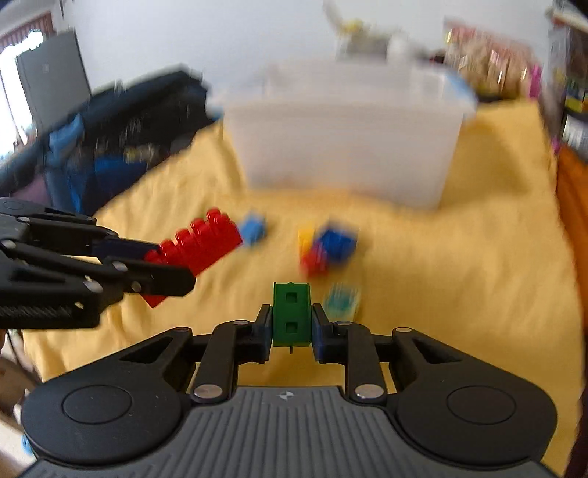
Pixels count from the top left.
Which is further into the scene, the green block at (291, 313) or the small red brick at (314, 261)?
The small red brick.
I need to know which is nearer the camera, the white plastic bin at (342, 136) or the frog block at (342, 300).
The frog block.
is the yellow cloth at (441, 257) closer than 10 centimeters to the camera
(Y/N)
N.
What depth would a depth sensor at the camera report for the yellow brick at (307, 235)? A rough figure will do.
Around 24 centimeters.
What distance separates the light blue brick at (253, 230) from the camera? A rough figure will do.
Around 26 centimeters.
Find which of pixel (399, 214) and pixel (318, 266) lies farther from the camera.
Pixel (399, 214).
